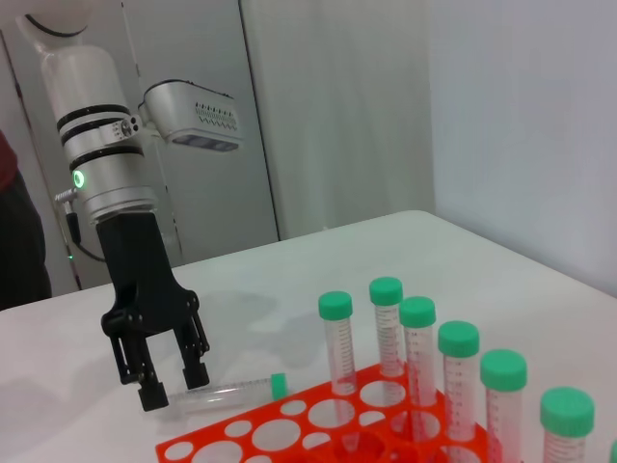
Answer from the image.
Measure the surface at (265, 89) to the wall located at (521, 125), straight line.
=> approx. 1.32 meters
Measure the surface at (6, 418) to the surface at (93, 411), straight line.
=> approx. 0.08 meters
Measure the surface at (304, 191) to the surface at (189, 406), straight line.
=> approx. 1.34 meters
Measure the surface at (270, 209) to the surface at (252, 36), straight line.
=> approx. 0.60 meters
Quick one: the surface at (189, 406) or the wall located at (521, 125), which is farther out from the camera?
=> the wall located at (521, 125)
